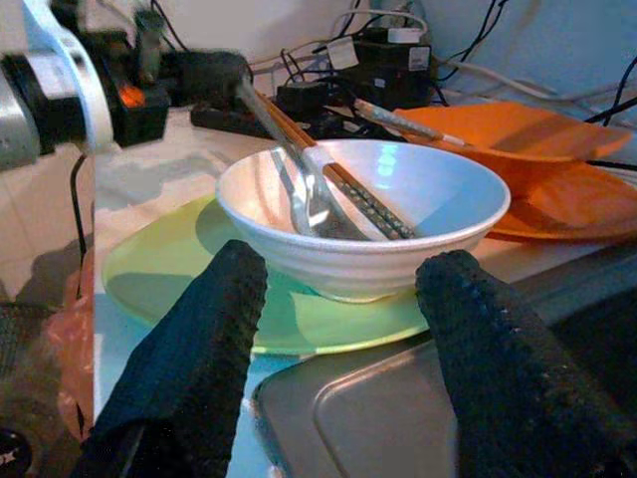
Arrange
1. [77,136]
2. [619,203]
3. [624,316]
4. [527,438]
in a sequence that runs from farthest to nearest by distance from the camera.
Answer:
[619,203] → [624,316] → [77,136] → [527,438]

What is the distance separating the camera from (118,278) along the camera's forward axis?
24.1 cm

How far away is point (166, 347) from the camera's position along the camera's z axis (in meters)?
0.065

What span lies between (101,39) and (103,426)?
0.712 ft

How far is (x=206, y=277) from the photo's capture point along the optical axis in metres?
0.084

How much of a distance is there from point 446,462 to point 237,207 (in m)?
0.157

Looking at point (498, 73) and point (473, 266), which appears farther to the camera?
point (498, 73)

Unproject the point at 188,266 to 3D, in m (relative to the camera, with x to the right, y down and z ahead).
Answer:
(-0.085, 0.022, 0.264)

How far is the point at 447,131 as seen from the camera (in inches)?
16.76

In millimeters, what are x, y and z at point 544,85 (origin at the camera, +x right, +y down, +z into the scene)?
(281, -184, 490)

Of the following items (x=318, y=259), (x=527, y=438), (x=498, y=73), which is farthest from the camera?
(x=498, y=73)

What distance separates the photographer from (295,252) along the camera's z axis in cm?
17.2

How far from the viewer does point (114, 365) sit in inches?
7.70

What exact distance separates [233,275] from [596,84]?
0.508 m

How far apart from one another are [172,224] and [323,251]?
18.3 cm

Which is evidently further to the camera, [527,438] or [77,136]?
[77,136]

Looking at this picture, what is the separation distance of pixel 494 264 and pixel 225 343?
243mm

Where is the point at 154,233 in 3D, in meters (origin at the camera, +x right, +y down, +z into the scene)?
(-0.120, 0.000, 0.293)

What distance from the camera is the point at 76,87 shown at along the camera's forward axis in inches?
7.69

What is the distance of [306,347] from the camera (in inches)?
7.35

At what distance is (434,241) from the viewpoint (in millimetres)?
161

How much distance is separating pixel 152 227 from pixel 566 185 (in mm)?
350

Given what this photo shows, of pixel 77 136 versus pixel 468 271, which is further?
pixel 77 136
